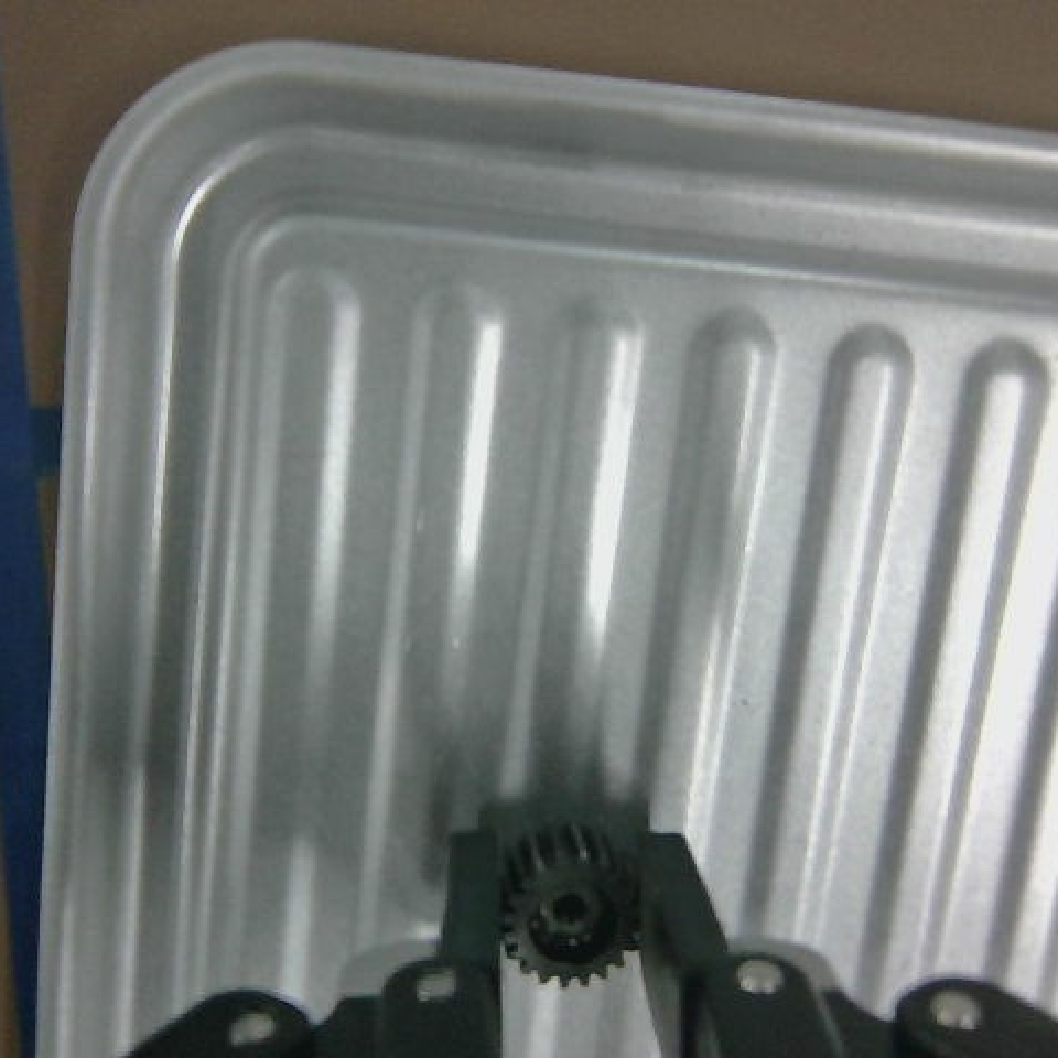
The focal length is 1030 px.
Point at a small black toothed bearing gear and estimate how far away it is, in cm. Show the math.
Position in the image: (567, 887)
Endpoints: (570, 825), (570, 979)
Size in pixels = 979 - 825 = 154 px
Actual size: about 2.1 cm
Distance from the camera = focal length * actual size / size in pixels = 1030 * 2.1 / 154 = 14.0 cm
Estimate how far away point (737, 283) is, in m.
0.15
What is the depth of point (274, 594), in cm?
15.1
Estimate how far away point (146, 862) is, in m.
0.15
